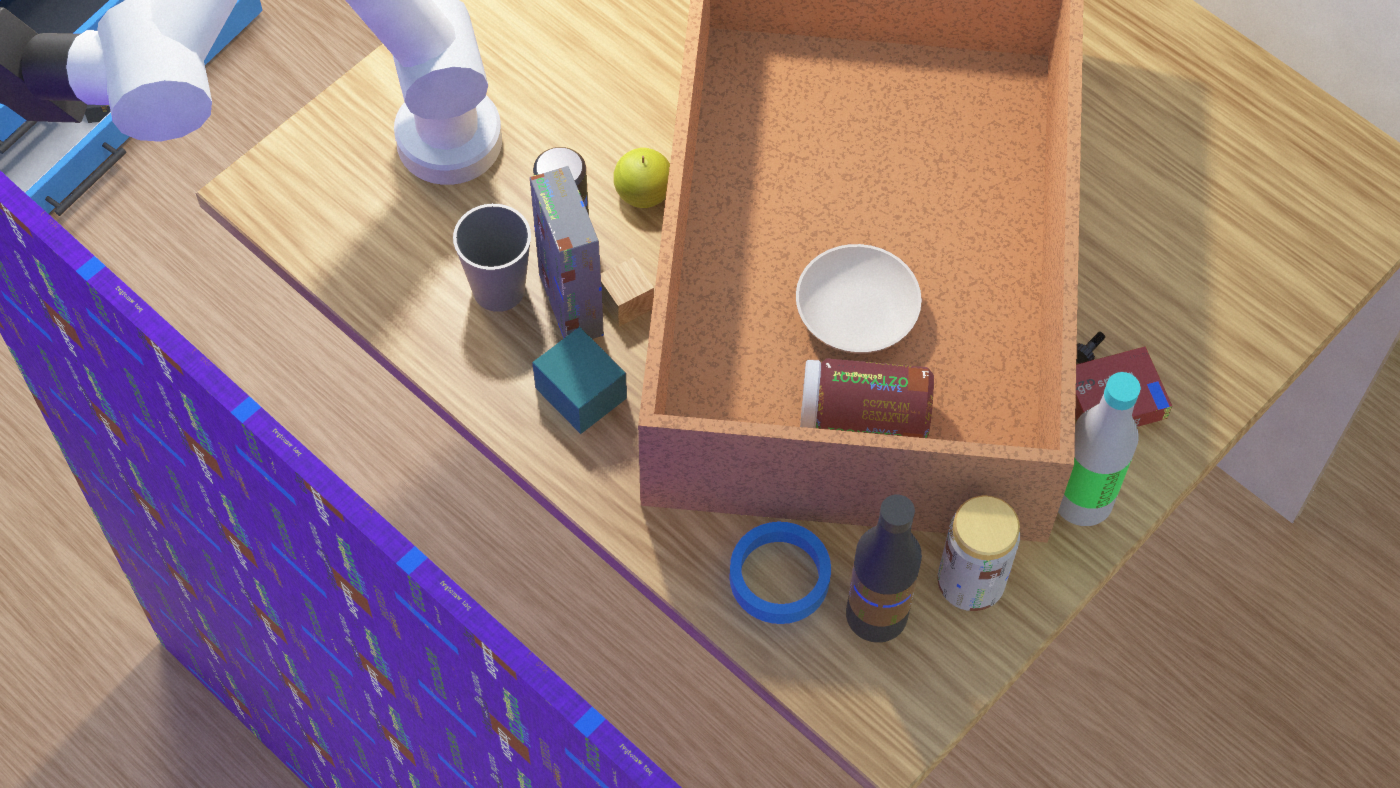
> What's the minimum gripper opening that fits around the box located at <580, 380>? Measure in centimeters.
9 centimetres
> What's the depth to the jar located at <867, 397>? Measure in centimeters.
224 centimetres
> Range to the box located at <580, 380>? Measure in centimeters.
227 centimetres
